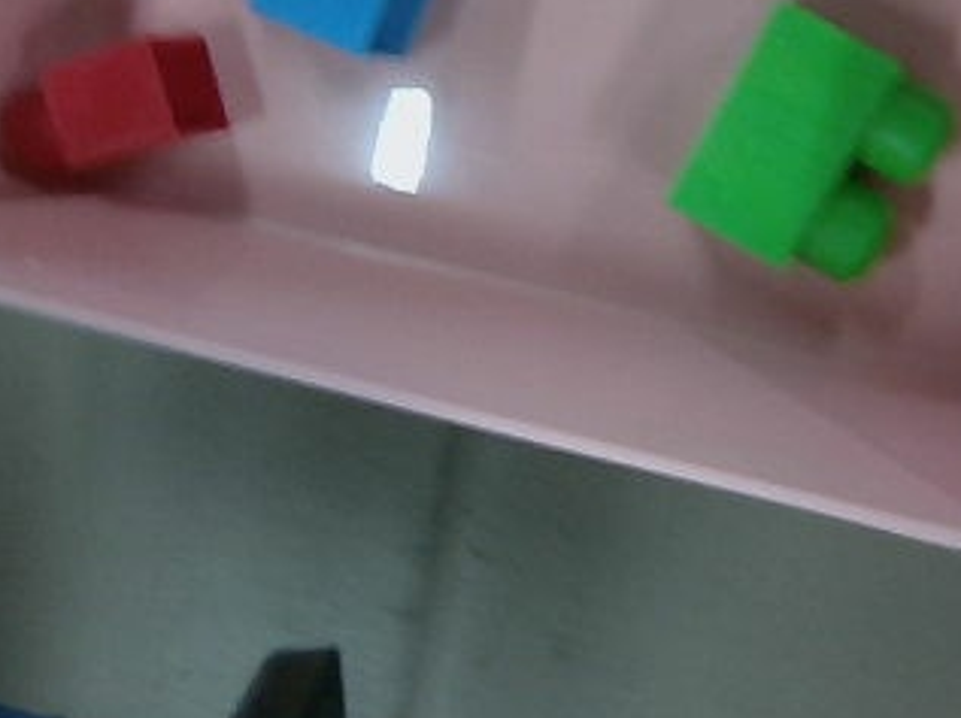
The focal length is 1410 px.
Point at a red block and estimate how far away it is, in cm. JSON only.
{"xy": [140, 95], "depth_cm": 40.5}
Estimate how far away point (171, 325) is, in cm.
33.9
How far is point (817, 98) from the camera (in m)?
0.366
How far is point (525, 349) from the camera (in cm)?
37.5
